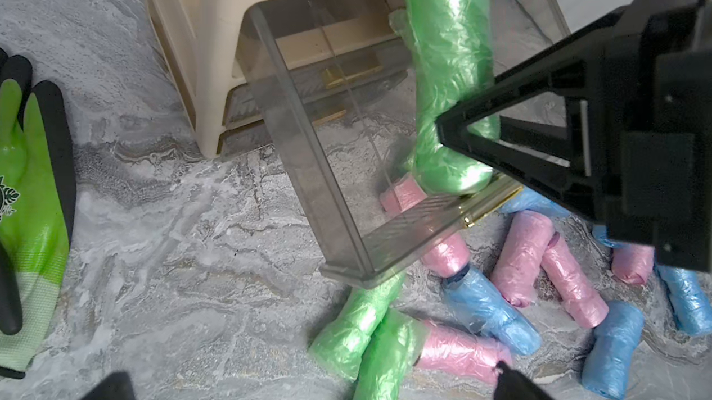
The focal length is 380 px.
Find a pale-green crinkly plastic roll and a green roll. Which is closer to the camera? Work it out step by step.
Pale-green crinkly plastic roll: pixel (444, 26), depth ≈ 18.7 cm
Green roll: pixel (395, 347), depth ≈ 33.8 cm
Depths: 18.7 < 33.8
Answer: pale-green crinkly plastic roll
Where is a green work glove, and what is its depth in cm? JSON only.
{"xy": [1, 122], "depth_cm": 30.3}
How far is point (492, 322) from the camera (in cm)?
37.5
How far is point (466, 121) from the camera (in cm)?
19.2
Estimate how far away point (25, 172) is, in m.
0.304
